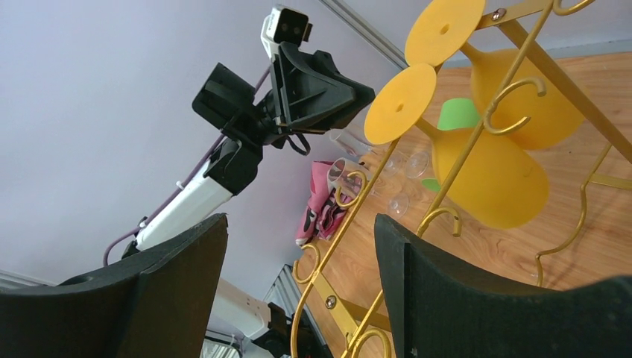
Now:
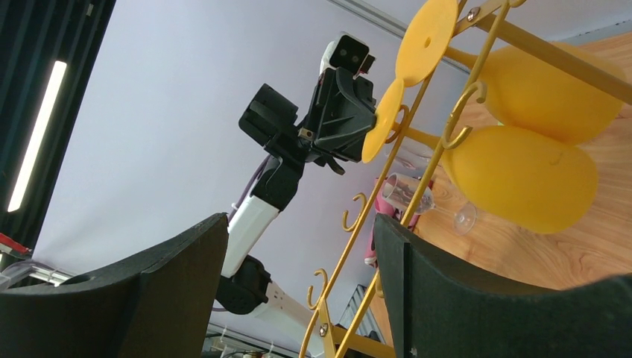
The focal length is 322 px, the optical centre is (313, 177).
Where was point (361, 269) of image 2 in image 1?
[288, 249]
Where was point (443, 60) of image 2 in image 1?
[386, 55]
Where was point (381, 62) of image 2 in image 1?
[330, 46]
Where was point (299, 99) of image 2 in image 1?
[243, 70]
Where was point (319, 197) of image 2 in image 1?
hidden
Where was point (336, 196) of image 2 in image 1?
[272, 175]
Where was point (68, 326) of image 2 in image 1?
on the gripper
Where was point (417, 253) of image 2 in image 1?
on the gripper
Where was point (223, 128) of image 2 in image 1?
[155, 89]
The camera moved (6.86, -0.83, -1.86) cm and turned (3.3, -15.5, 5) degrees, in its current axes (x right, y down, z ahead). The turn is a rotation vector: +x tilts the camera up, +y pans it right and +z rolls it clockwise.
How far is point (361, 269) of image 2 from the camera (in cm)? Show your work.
Match in image 1: (288, 249)
Lens distortion: small
With the camera's turn undone = (288, 249) rotated by (-3.3, 15.5, -5) degrees = (384, 268)
Shift in x = 384 - 361 = 23 px
Pixels from centre = 384 - 313 = 71 px
Depth = (focal length * move right - pixels from centre * move ahead) / shift = (322 * 6.86 - 71 * (-1.86)) / 23 = (2208.92 - (-132.06)) / 23 = 2340.98 / 23 = 101.8 cm
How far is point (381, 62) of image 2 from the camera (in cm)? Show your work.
Match in image 1: (330, 46)
Lens distortion: small
With the camera's turn undone = (330, 46) rotated by (-3.3, 15.5, -5) degrees = (408, 57)
Shift in x = 408 - 381 = 27 px
Pixels from centre = 408 - 313 = 95 px
Depth = (focal length * move right - pixels from centre * move ahead) / shift = (322 * 6.86 - 95 * (-1.86)) / 27 = (2208.92 - (-176.7)) / 27 = 2385.62 / 27 = 88.4 cm
